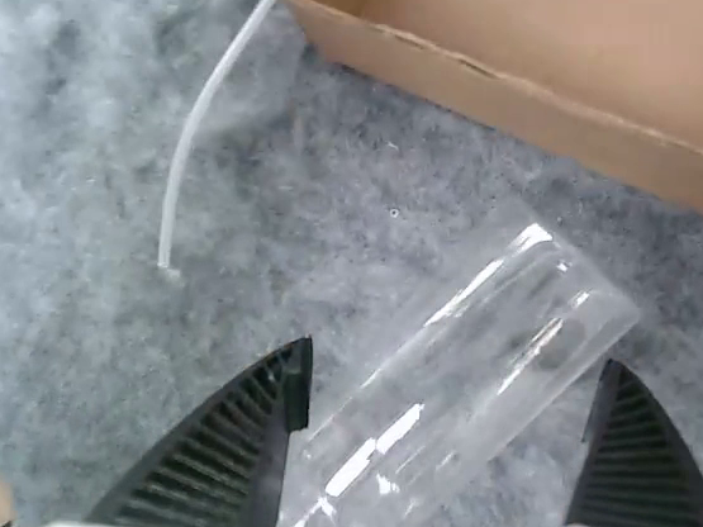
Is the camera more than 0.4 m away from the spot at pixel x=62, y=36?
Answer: No
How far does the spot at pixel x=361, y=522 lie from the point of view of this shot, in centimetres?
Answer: I'd say 17.3 cm.
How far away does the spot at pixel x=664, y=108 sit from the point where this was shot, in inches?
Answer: Looks like 6.2 in.
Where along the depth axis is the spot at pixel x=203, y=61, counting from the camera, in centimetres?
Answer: It's 18.3 cm away.
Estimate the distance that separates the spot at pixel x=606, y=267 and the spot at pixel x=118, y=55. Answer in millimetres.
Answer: 165 mm or so.
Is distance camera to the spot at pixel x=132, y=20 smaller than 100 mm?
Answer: No
